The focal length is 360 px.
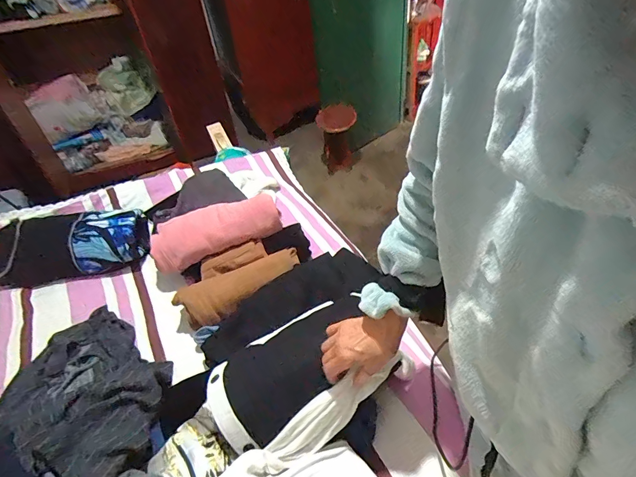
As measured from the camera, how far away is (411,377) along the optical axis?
0.642 meters

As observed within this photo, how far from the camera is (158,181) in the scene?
1.180m

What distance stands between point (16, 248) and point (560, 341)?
43.73 inches

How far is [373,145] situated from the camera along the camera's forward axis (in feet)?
8.487

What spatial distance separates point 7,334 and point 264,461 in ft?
2.304

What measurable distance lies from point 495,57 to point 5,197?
2257mm

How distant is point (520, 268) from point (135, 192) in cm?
118.6

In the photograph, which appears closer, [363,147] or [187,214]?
[187,214]

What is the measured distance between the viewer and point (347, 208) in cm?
249.0

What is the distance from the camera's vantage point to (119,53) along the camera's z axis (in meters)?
2.275

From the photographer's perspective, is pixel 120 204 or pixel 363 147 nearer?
pixel 120 204

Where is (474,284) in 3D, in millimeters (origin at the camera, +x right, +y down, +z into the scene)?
(118, 35, 269)

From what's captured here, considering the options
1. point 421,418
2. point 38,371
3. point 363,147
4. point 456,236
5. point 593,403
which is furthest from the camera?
point 363,147

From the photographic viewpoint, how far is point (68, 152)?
2.134m

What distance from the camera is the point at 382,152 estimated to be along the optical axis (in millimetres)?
2545

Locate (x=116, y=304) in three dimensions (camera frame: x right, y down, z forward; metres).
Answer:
(-0.476, 0.157, 0.848)

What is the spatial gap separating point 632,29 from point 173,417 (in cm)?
74.6

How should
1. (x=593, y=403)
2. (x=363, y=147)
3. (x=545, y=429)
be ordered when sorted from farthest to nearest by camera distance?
(x=363, y=147) > (x=545, y=429) > (x=593, y=403)

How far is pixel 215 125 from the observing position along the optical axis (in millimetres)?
1551

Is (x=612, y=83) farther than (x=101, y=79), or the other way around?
(x=101, y=79)

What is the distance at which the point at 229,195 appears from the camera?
1.025 m

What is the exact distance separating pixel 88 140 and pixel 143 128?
34.3 centimetres

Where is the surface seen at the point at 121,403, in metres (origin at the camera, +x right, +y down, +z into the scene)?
(-0.341, 0.286, 0.619)
